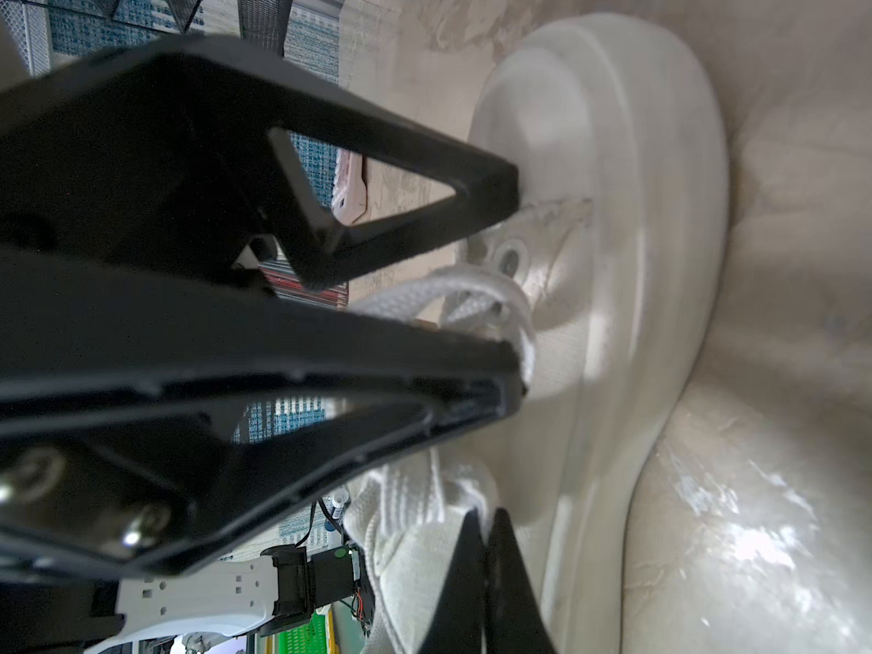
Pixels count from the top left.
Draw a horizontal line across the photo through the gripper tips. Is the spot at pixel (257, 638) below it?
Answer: Yes.
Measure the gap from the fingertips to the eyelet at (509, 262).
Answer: 6.7 cm.
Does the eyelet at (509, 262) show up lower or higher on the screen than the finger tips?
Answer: Higher.
